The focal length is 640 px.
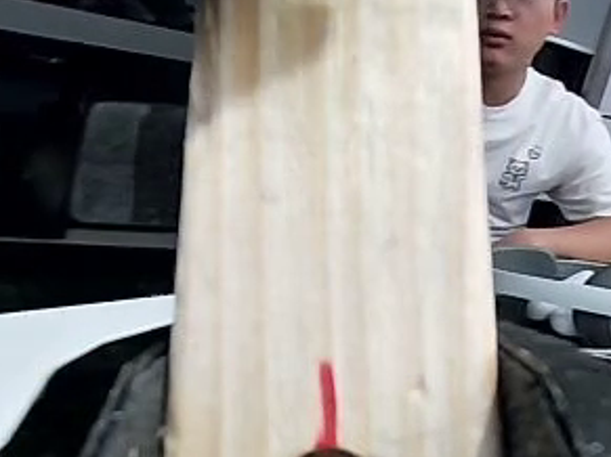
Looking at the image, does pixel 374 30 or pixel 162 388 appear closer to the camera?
pixel 162 388

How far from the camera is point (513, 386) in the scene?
0.073 meters

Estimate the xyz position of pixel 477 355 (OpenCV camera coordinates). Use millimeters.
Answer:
(22, 16, 78)

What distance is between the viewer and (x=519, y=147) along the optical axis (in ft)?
4.024

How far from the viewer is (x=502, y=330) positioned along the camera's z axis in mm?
85

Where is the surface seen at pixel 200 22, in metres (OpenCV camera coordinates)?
(-0.015, -0.030, 0.097)

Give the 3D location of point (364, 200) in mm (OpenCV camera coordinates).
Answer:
(8, -4, 89)

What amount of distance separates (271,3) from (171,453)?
0.066 meters

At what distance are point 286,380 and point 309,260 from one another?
1.6 cm

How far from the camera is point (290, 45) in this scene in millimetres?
97

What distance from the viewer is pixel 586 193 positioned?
1258mm

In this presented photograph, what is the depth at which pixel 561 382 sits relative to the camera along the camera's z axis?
0.220ft

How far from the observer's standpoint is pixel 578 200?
1265 mm

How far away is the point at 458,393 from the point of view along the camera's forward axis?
0.250ft

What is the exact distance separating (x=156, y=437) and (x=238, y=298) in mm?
20

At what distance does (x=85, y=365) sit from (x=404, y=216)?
4.5 cm

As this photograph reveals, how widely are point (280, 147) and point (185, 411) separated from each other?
0.126 ft

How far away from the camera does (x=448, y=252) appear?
0.278 feet

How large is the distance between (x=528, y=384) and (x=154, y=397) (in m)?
0.043
